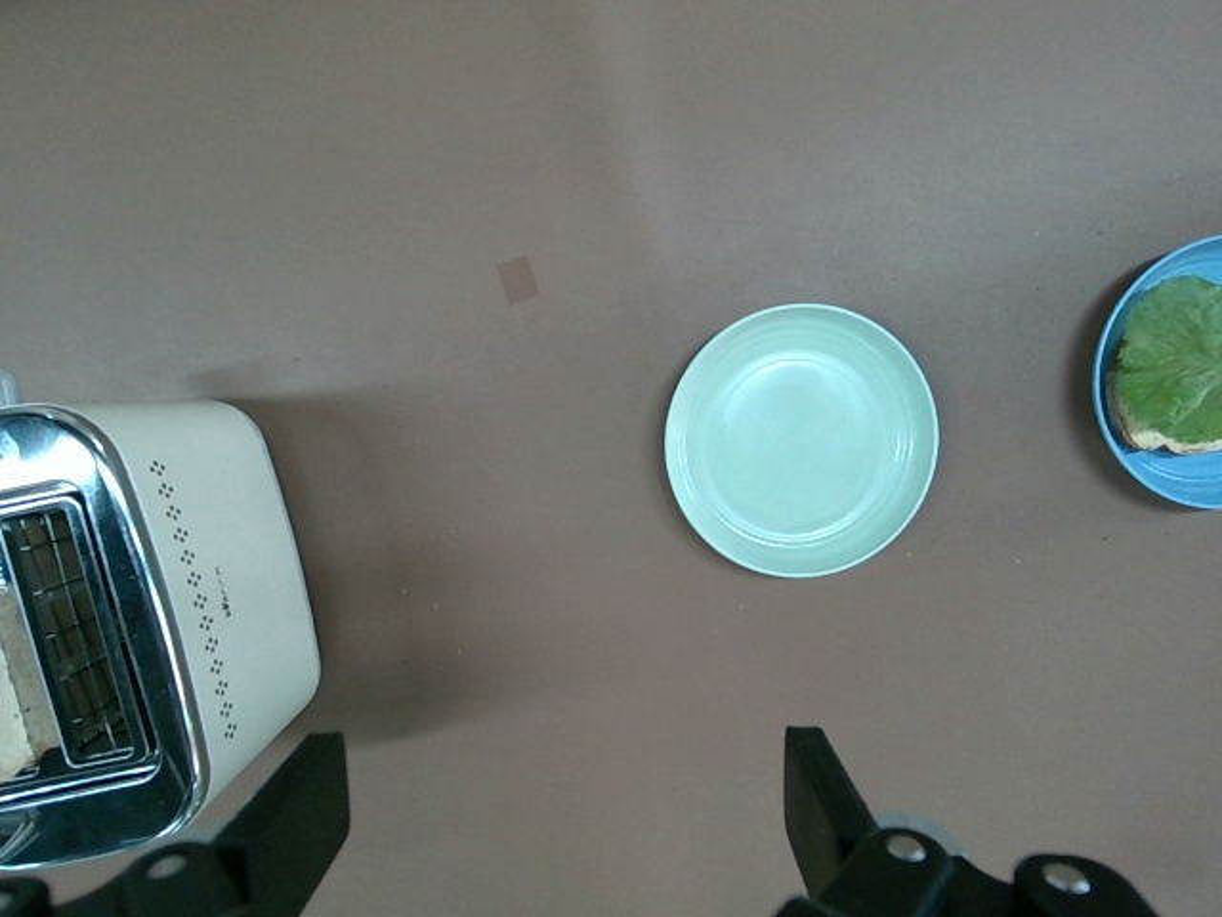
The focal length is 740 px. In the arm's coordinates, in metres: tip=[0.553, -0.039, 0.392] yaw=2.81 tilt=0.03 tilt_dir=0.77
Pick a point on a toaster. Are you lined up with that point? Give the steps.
Toaster: at (193, 612)
Where the gripper would land: (611, 487)
Offset right in the picture ≈ -0.231 m
Offset up in the picture ≈ -0.044 m
Picture right, in the arm's axes = (cos(yaw), sin(yaw)) = (cos(2.81), sin(2.81)) = (-0.946, 0.326)
Picture up, in the arm's axes = (-sin(yaw), cos(yaw)) = (-0.326, -0.946)
Move = offset right × picture right + offset up × picture up = -0.231 × (-0.946, 0.326) + (-0.044) × (-0.326, -0.946) = (0.233, -0.034) m
Goal = tip + move = (0.553, -0.039) + (0.233, -0.034) = (0.786, -0.073) m
Distance to move = √(0.233² + (-0.034)²) = 0.235 m
Lined up (within 0.02 m)? 0.235 ≥ 0.02, so no
